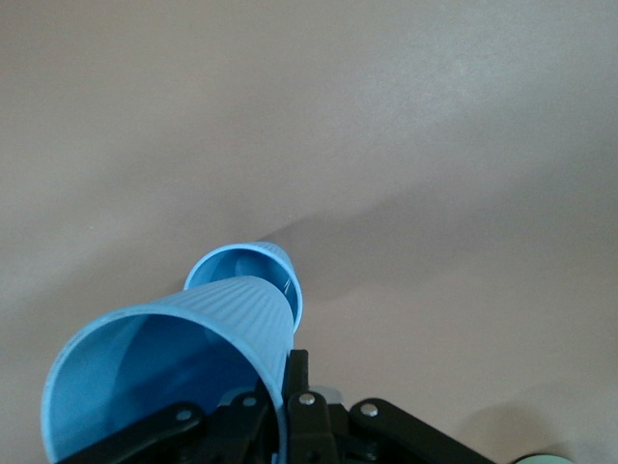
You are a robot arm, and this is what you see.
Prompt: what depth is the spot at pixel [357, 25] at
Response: 328 millimeters

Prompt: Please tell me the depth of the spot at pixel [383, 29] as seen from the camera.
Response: 328 millimeters

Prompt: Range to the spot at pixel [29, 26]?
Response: 334 millimeters

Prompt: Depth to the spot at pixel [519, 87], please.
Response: 332 millimeters

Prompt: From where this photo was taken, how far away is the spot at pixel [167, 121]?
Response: 342 millimeters

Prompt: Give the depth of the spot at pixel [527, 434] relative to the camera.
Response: 378 millimeters

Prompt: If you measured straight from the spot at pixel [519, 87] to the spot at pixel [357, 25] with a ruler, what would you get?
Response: 155 millimeters

